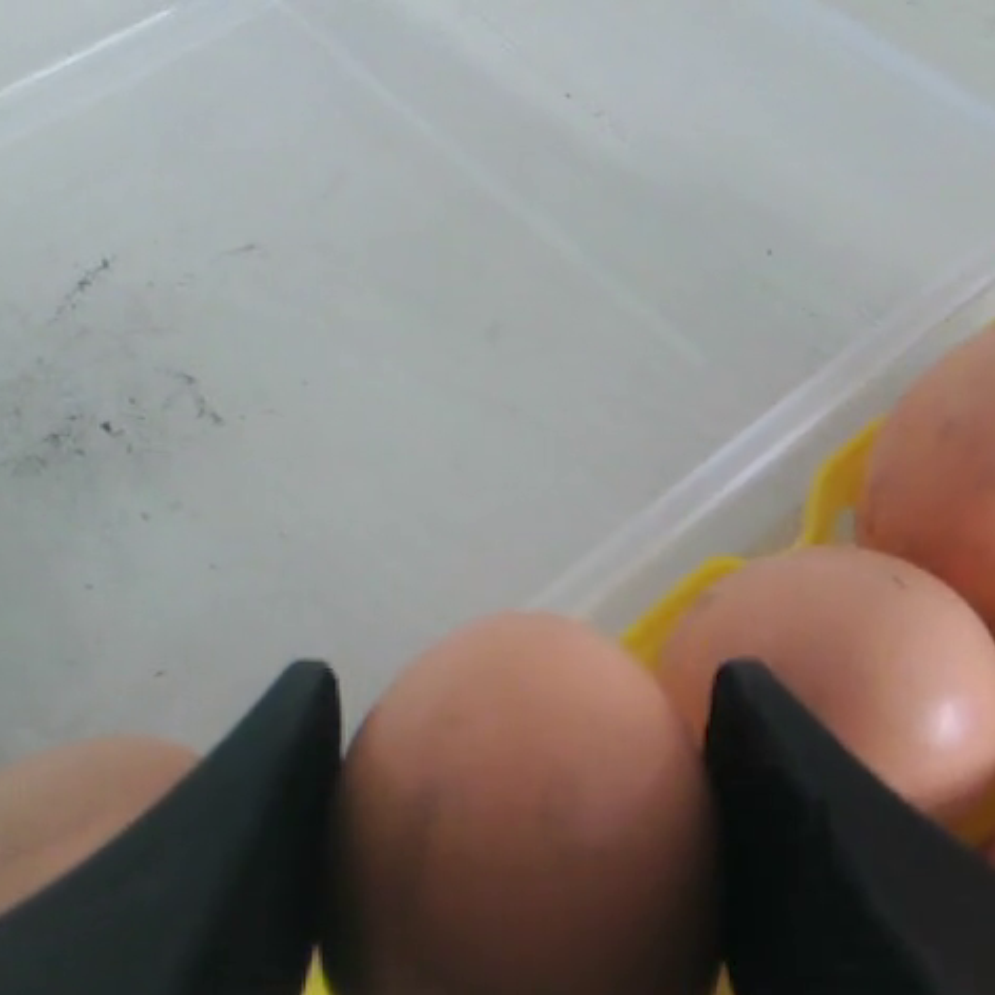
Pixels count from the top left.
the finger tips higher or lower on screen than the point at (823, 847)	Higher.
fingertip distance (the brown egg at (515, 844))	3.3 cm.
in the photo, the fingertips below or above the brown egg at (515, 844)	Above.
